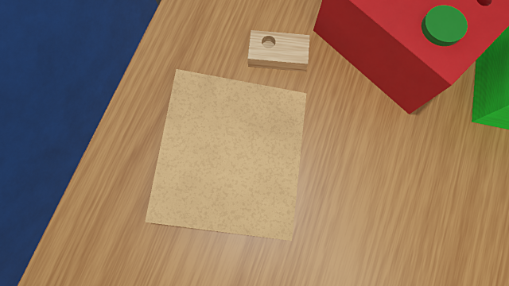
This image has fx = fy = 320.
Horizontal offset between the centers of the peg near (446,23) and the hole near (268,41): 14.9cm
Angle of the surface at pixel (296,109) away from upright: 81 deg
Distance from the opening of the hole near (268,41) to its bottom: 1.1cm
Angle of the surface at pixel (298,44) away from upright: 90 deg
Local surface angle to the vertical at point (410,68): 0 deg
